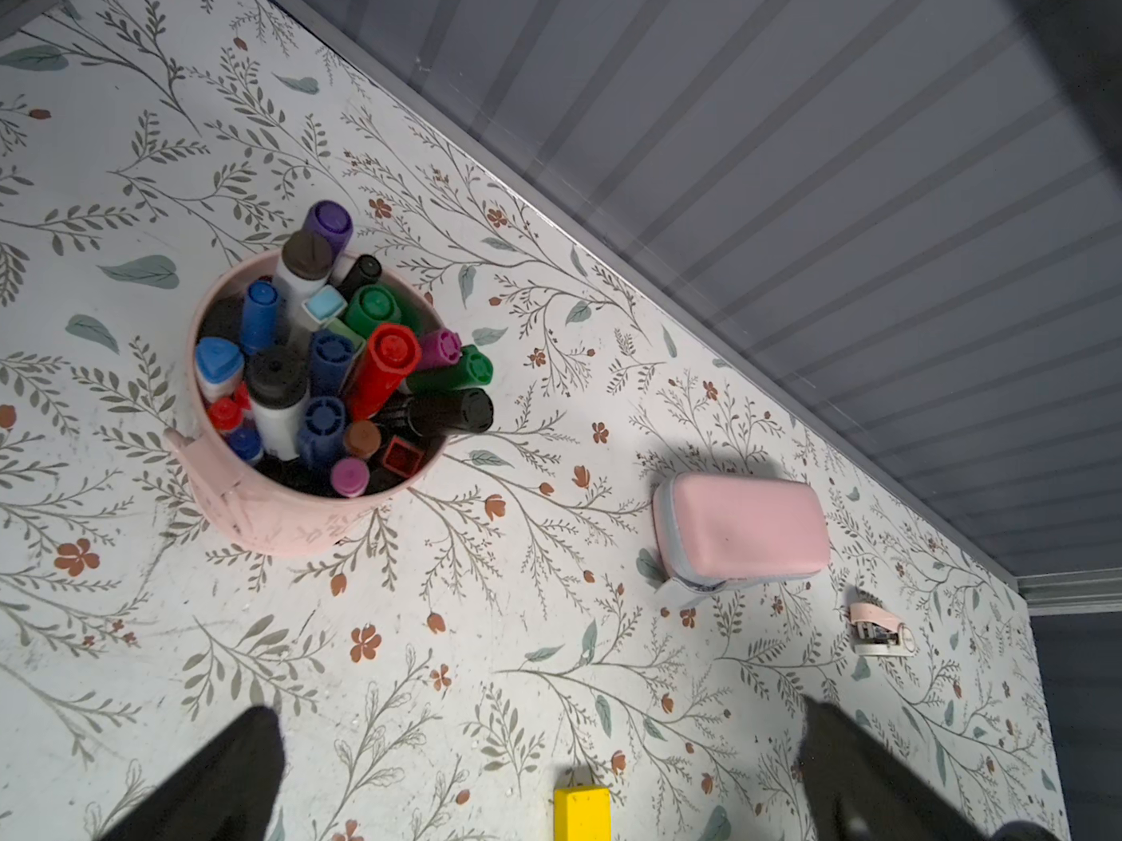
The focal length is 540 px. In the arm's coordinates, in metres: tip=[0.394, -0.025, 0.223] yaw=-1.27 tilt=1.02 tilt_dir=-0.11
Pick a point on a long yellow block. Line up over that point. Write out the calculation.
Long yellow block: pixel (582, 803)
Going straight down, the gripper lands at: (306, 705)
Offset right in the picture: about 0.148 m
Offset up in the picture: about -0.047 m
Picture right, in the arm's axes = (cos(yaw), sin(yaw)) = (cos(-1.27), sin(-1.27)) = (0.296, -0.955)
Picture up, in the arm's axes = (-sin(yaw), cos(yaw)) = (0.955, 0.296)
Move = offset right * picture right + offset up * picture up = 0.148 * (0.296, -0.955) + (-0.047) * (0.955, 0.296) = (-0.001, -0.155) m
Goal = tip + move = (0.394, -0.025) + (-0.001, -0.155) = (0.393, -0.180) m
Length of the move = sqrt((-0.001)^2 + (-0.155)^2) = 0.155 m
Lined up before moving (within 0.02 m)? 0.155 >= 0.02, so no
